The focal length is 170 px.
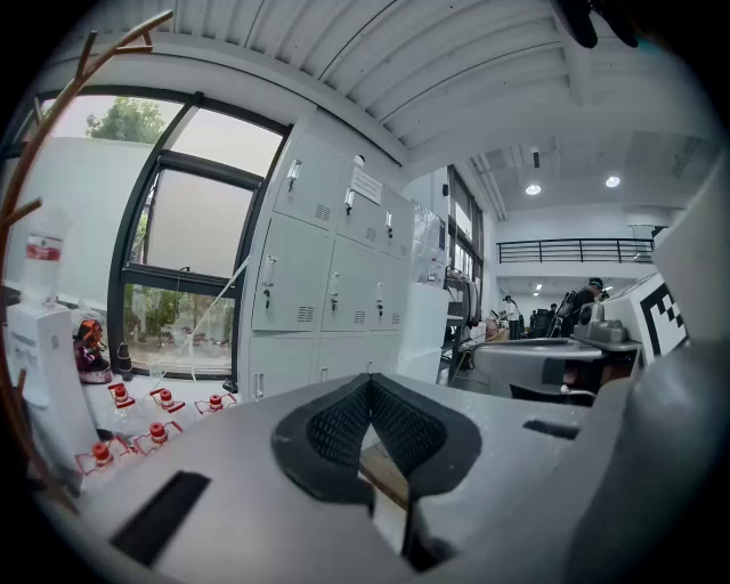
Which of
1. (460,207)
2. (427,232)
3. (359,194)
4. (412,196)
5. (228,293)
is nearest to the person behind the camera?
(359,194)

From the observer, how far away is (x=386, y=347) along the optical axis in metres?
1.020

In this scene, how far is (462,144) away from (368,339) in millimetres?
1906

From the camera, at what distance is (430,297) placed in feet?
4.024

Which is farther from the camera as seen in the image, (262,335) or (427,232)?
(427,232)

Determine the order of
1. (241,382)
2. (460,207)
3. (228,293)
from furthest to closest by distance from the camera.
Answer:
(460,207) > (228,293) > (241,382)

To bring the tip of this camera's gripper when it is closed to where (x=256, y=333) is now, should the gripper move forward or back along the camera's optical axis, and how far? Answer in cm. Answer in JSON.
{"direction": "forward", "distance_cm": 45.4}

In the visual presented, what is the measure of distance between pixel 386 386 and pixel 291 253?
657 mm

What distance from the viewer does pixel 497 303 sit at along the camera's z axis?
17.521ft

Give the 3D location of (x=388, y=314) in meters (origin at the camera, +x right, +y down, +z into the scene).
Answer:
(0.133, 0.144, 1.021)

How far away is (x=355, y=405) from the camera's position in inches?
3.31

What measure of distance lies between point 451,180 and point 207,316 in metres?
4.884

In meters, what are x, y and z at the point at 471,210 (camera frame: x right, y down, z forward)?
(3.179, -2.415, 4.460)

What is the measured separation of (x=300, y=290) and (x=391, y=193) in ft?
2.697

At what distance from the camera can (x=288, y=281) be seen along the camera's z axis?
0.634 metres

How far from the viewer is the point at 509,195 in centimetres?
435.0

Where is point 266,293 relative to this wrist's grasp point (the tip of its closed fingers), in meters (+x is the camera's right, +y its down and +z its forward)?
(-0.370, -0.041, 0.463)

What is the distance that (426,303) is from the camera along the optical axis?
3.921ft

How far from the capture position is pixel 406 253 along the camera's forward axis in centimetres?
111.8

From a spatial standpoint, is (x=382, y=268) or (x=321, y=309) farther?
(x=382, y=268)

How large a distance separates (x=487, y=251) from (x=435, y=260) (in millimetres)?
5174

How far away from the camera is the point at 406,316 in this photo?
3.764ft

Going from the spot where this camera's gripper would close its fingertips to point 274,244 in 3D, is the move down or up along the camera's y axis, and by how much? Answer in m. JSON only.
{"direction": "up", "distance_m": 0.224}

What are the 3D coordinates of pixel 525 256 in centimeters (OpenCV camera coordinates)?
(553.8, -119.4, 469.0)

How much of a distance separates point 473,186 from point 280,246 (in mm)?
5730

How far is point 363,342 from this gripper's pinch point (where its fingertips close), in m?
0.823
